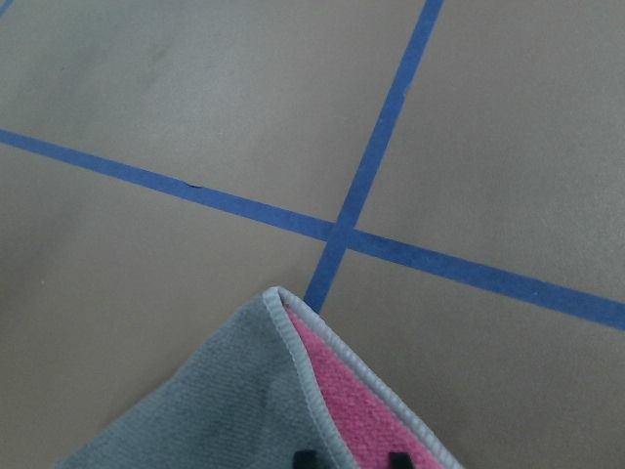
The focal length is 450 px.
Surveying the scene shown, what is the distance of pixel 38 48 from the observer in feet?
1.20

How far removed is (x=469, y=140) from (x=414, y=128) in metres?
0.03

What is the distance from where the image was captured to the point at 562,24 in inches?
8.72

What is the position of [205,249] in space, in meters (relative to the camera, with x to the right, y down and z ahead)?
(-0.056, 0.009, 0.235)

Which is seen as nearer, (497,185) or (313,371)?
(313,371)

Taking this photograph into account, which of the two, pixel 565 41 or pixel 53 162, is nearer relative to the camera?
pixel 565 41

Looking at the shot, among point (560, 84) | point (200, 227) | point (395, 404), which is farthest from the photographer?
point (200, 227)

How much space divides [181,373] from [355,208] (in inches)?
4.27

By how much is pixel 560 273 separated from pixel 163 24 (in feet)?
0.99

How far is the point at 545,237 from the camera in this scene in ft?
0.60

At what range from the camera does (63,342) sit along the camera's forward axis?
23.9 centimetres

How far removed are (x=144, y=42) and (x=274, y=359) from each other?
0.26 meters

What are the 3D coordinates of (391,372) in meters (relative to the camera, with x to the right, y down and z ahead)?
(0.032, 0.057, 0.182)

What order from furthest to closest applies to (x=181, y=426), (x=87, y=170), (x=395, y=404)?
(x=87, y=170) → (x=181, y=426) → (x=395, y=404)

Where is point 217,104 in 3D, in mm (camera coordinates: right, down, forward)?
(-58, -79, 275)

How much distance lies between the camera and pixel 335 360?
17.7 centimetres

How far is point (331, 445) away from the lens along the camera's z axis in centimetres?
16.4

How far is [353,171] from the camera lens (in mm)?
225

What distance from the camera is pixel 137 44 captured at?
1.066ft

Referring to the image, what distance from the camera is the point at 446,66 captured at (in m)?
0.23

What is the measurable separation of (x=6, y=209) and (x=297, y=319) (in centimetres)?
23.2

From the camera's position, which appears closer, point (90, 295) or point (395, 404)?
point (395, 404)

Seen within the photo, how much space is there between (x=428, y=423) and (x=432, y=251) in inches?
2.74
